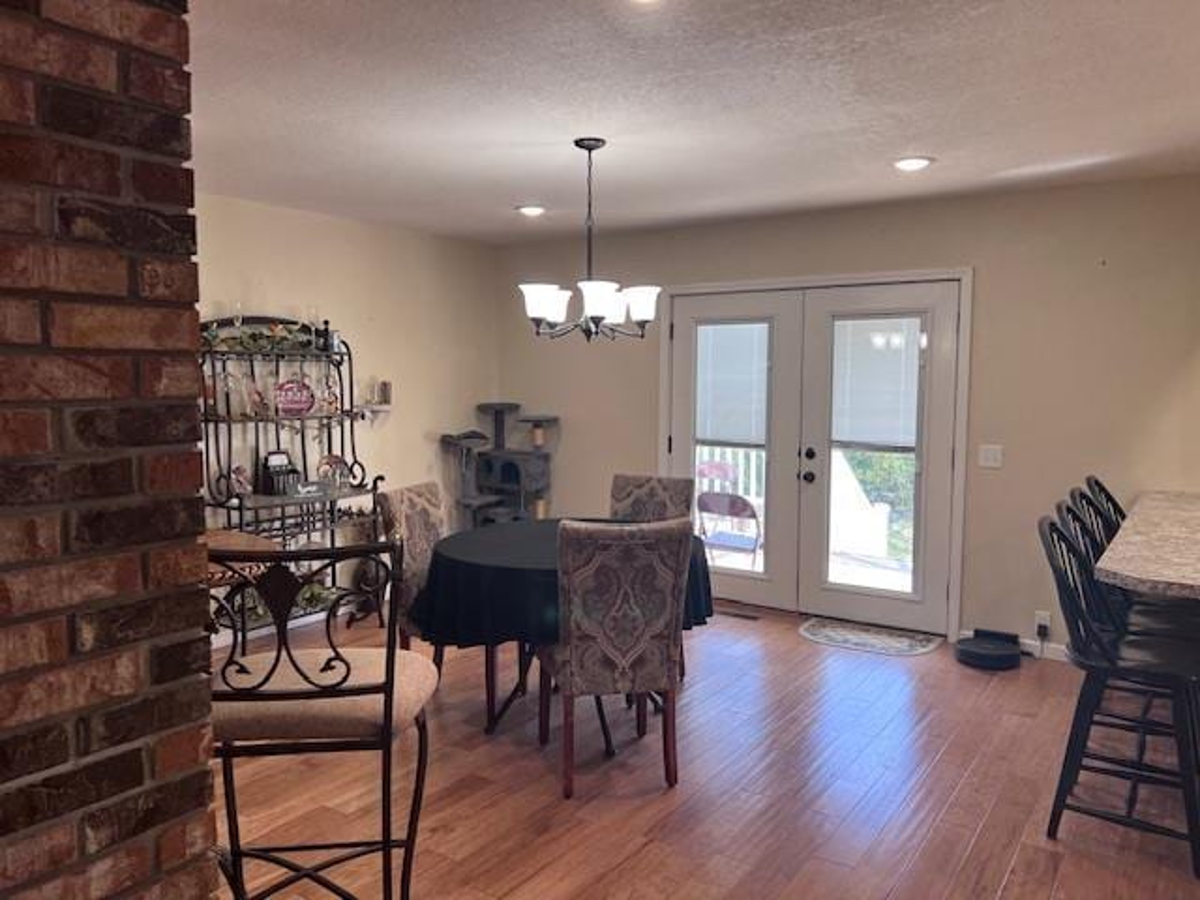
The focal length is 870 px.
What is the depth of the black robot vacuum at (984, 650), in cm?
433.6
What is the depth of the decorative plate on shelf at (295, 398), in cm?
475.0
